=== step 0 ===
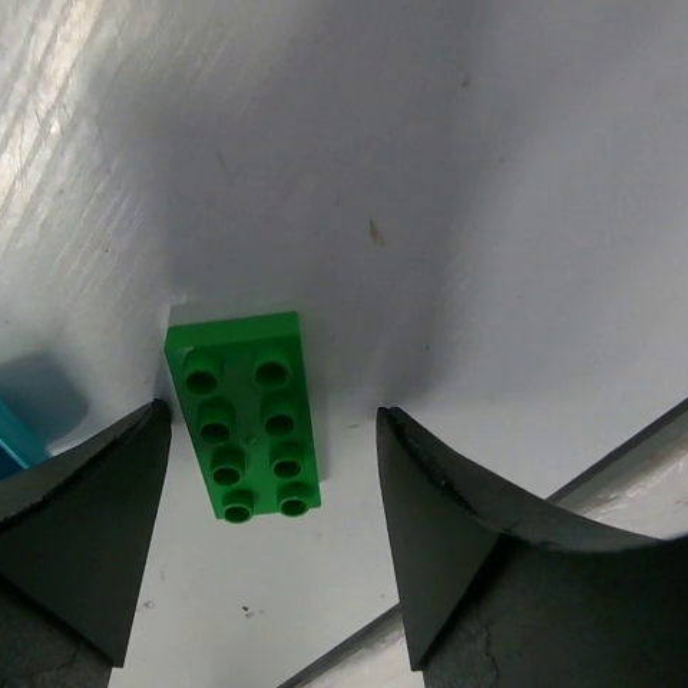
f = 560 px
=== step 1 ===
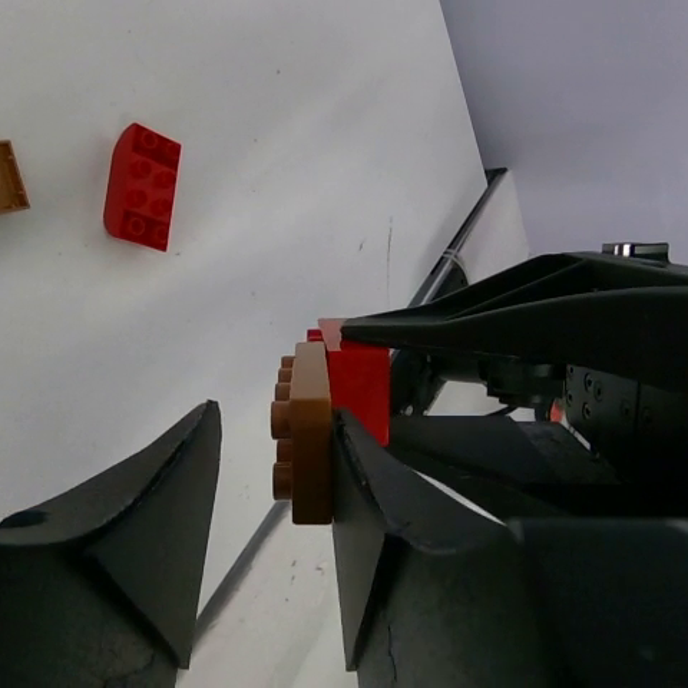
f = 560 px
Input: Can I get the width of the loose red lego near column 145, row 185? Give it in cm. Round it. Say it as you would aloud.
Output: four centimetres
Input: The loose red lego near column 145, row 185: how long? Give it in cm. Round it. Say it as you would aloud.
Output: six centimetres
